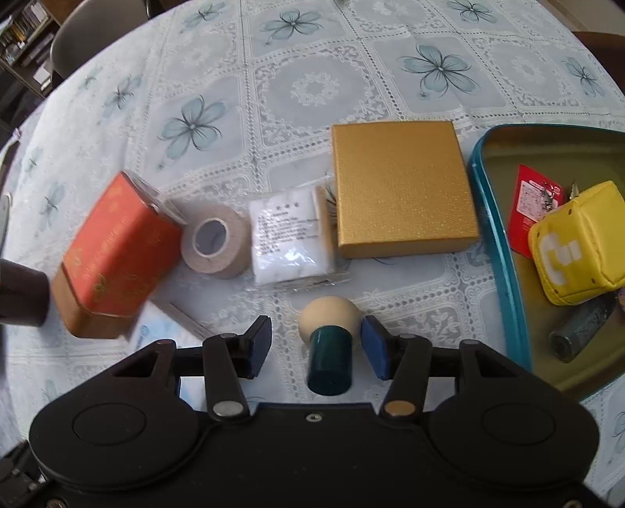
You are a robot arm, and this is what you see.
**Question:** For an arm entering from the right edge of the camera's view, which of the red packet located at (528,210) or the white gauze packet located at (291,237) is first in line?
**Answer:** the red packet

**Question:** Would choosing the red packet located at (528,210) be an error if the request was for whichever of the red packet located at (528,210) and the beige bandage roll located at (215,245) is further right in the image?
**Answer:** no

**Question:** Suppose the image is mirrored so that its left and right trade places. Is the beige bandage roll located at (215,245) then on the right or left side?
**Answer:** right

